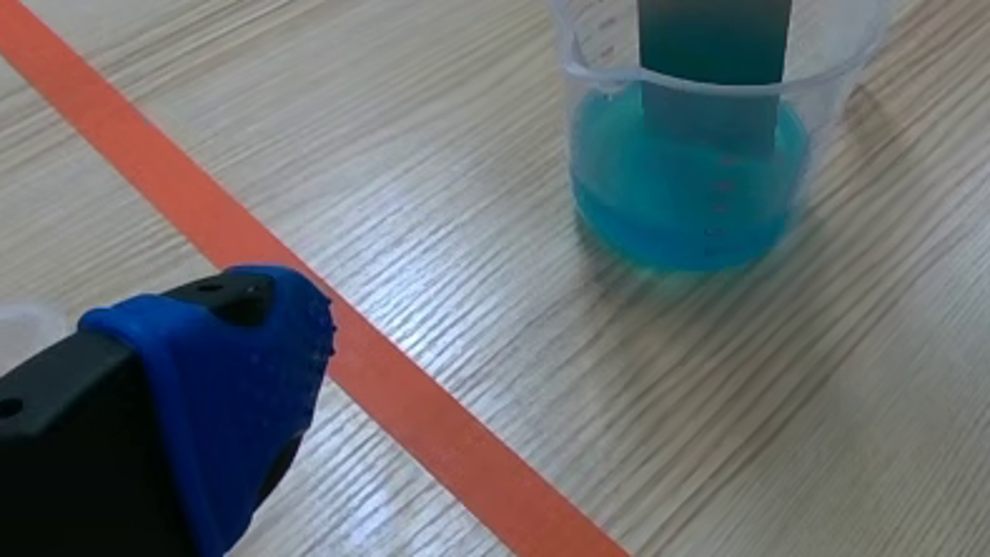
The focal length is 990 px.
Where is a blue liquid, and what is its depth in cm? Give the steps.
Location: (677, 194)
Opposite edges: (572, 167), (798, 195)
Apparent size = √((798 - 572)² + (195 - 167)²) = 228 px
Actual size ≈ 6.8 cm
Distance = focal length · actual size / apparent size = 990 · 6.8 / 228 = 29.5 cm
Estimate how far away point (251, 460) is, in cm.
9.7
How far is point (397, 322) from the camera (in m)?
0.292
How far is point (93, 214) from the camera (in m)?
0.311
